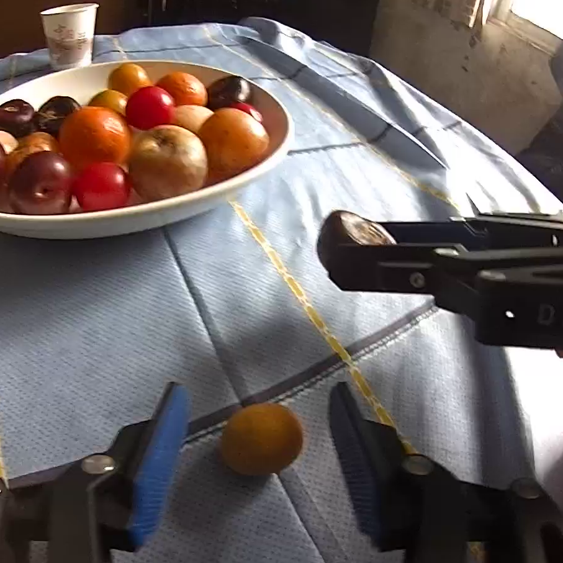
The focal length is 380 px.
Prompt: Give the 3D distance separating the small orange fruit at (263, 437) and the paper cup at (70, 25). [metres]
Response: 0.478 m

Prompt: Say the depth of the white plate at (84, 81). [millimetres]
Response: 288 mm

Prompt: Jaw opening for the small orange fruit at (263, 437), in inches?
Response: 1.1 in

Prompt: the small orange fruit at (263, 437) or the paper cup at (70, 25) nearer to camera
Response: the small orange fruit

